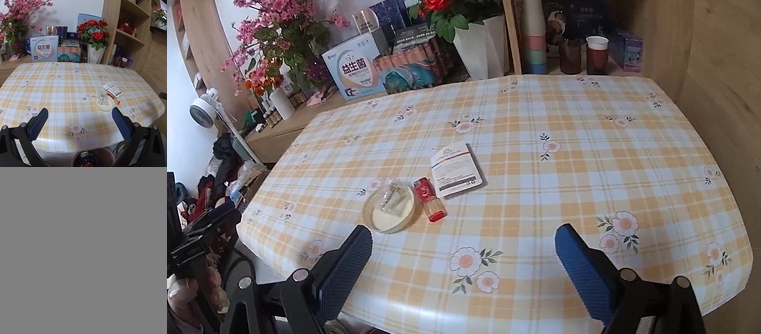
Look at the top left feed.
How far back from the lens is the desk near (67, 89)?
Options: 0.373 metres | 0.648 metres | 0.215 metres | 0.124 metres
0.373 metres

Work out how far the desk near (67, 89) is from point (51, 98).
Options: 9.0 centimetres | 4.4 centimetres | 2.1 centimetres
9.0 centimetres

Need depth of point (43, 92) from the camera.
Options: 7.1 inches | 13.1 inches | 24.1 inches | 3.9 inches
13.1 inches

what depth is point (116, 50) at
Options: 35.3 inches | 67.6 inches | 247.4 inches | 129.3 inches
35.3 inches

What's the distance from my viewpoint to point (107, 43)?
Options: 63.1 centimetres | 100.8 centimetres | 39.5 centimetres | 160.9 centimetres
63.1 centimetres

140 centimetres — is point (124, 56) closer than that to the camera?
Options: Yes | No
Yes

